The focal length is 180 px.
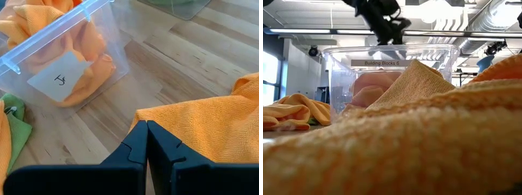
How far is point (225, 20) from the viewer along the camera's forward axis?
0.308m

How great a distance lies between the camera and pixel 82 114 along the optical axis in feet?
0.951

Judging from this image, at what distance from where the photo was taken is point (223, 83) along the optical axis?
0.253 metres

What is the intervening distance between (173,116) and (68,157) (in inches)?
6.49

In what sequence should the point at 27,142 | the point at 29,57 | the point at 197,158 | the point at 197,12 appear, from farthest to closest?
the point at 197,12 > the point at 27,142 > the point at 29,57 > the point at 197,158

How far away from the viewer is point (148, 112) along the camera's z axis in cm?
24.2

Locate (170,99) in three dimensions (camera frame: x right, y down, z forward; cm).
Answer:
(6.2, 0.4, 26.2)

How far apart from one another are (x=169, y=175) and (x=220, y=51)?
0.274 meters

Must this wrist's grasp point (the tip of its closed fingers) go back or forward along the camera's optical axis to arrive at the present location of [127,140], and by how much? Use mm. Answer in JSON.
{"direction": "back", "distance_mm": 32}

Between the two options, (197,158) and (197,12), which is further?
(197,12)

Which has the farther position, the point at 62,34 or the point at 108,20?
the point at 108,20

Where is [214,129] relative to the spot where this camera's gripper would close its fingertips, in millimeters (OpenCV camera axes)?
(91, 19, 101)

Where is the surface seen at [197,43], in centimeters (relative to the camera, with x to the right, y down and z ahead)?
(11.7, -9.3, 30.0)

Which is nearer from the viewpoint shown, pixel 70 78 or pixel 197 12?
pixel 70 78

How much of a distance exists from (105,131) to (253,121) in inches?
7.50

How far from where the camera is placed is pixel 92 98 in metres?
0.297

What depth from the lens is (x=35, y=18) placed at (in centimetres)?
21.6

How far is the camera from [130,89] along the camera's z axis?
0.948ft

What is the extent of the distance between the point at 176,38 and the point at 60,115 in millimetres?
247

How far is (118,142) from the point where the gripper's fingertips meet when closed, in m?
0.151

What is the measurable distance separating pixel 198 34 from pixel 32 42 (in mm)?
264

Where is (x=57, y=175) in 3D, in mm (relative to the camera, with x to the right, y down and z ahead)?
(-14, 15, 34)

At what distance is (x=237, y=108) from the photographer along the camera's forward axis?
21.5 centimetres

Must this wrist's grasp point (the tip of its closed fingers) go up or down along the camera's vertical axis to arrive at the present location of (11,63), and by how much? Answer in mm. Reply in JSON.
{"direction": "up", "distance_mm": 50}

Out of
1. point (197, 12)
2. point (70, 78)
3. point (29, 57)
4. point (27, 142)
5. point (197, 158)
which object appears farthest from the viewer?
point (197, 12)

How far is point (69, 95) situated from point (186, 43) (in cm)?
21.4

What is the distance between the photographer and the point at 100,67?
25.7 cm
